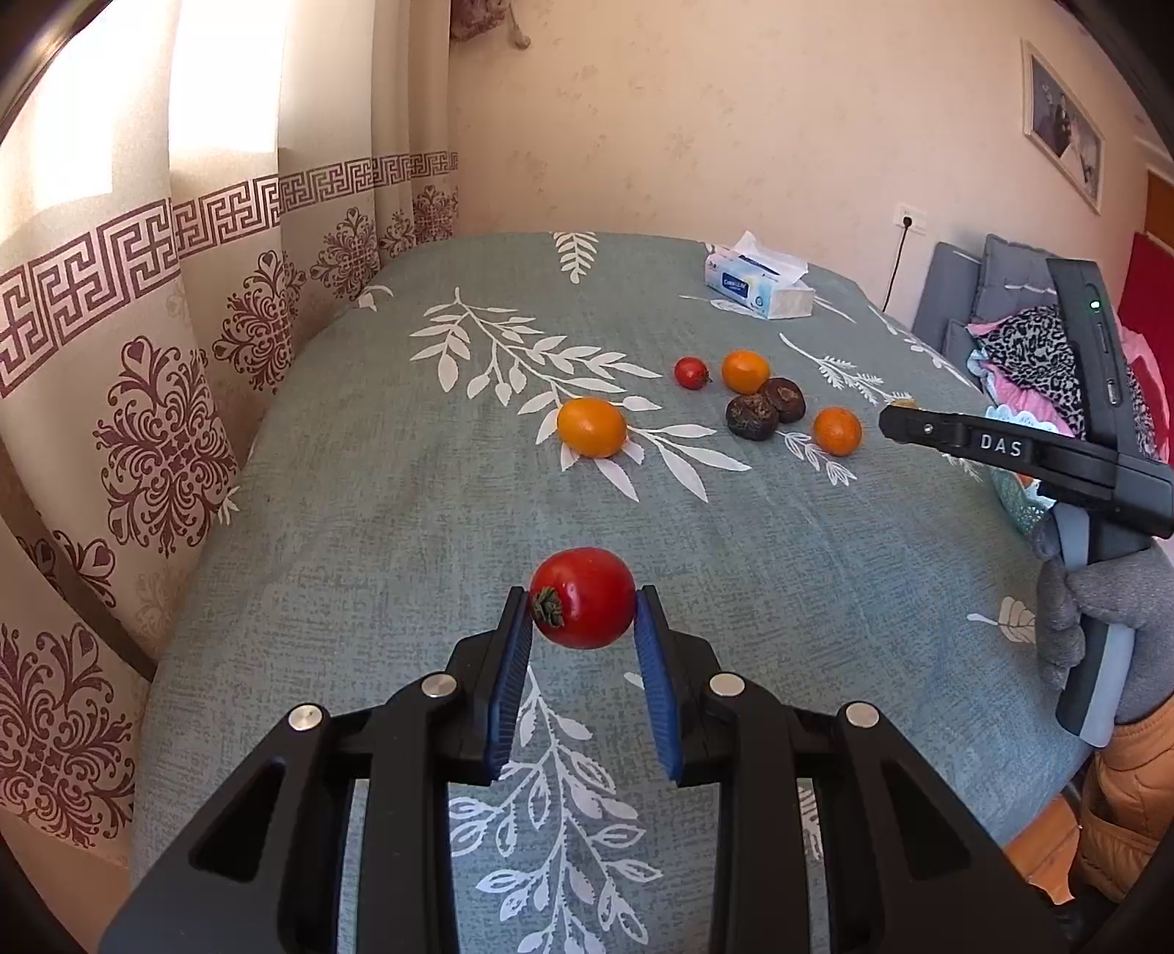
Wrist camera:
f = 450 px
Would a sleeve tailored to the small red tomato at (580, 591) be too loose on the tissue box at (743, 279)?
Answer: No
For the sentence 'the tissue box at (743, 279) is ___ than the small red tomato at (580, 591)', which word would give a wrong statement, bigger or smaller?
Answer: Smaller
